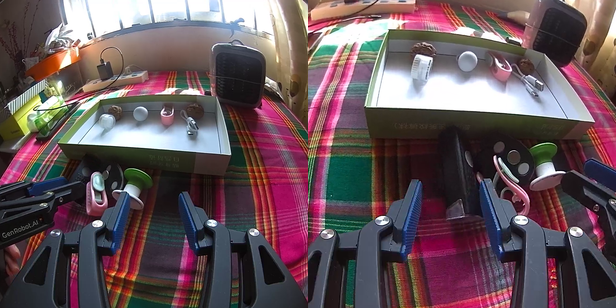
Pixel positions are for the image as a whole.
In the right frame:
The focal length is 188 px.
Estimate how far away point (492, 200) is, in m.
0.094
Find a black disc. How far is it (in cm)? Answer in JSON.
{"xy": [508, 159], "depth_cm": 13.8}
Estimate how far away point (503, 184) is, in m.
0.131
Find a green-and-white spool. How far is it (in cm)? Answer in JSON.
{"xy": [543, 165], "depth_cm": 14.1}
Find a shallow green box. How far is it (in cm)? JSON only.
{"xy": [474, 129], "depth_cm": 15.3}
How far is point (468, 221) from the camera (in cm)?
12.4
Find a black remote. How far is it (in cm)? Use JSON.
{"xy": [458, 176], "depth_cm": 12.2}
